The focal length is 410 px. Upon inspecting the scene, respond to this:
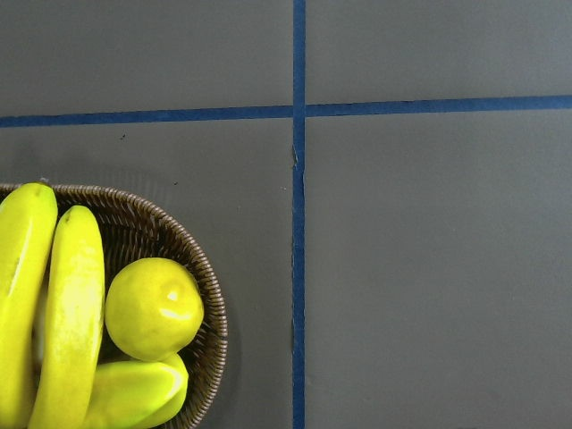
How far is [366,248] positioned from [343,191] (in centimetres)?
5.1

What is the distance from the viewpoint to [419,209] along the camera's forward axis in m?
0.336

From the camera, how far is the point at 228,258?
14.17 inches

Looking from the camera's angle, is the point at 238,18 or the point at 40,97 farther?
the point at 40,97

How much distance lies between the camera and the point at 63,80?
37.7cm

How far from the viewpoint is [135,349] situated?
11.56 inches

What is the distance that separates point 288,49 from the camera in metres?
0.346

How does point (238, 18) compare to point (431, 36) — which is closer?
point (431, 36)

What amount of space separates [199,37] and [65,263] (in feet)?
0.704

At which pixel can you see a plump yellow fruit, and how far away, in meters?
[153, 307], 0.292 meters

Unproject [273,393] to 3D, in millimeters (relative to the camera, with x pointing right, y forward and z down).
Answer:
(-11, 357, 156)

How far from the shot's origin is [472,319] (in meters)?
0.333

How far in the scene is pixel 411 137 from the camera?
1.096ft

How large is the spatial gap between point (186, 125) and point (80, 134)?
101 millimetres

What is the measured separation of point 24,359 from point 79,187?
0.130 meters

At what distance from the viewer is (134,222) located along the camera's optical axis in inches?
13.87

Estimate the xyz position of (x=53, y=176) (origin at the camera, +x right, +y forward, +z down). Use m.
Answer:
(-0.216, 0.382, -0.034)

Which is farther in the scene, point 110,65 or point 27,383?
point 110,65
